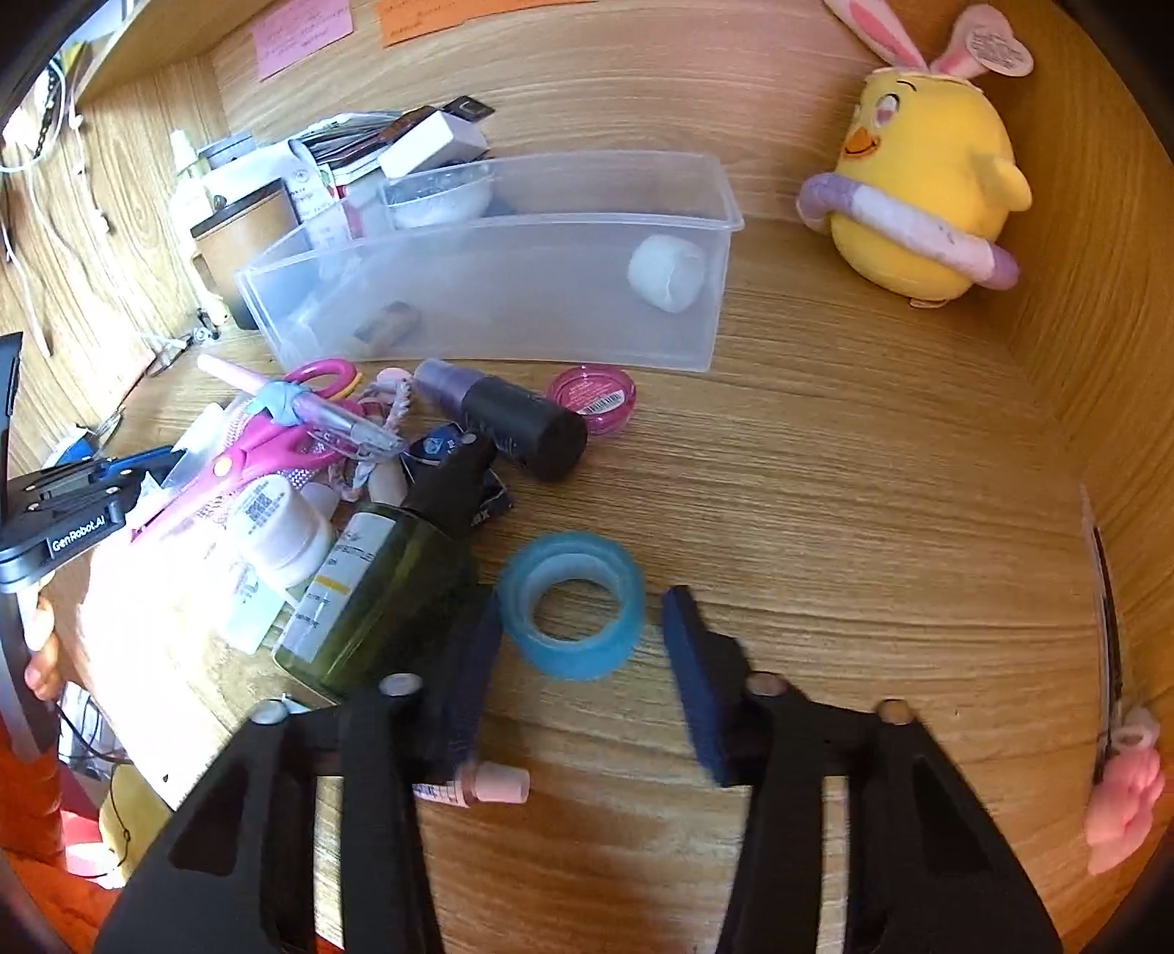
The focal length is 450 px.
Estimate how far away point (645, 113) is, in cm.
28.1
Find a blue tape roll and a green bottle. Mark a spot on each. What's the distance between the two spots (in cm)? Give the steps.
Blue tape roll: at (556, 558), depth ≈ 12.4 cm
Green bottle: at (397, 577), depth ≈ 9.9 cm
Difference across the image ≈ 3.7 cm
Depth difference = 12.4 - 9.9 = 2.5 cm
Straight-line distance = sqrt(difference across the image^2 + depth difference^2) = sqrt(3.7^2 + 2.5^2) = 4.5 cm
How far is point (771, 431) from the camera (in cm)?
16.8
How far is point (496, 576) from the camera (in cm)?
14.0
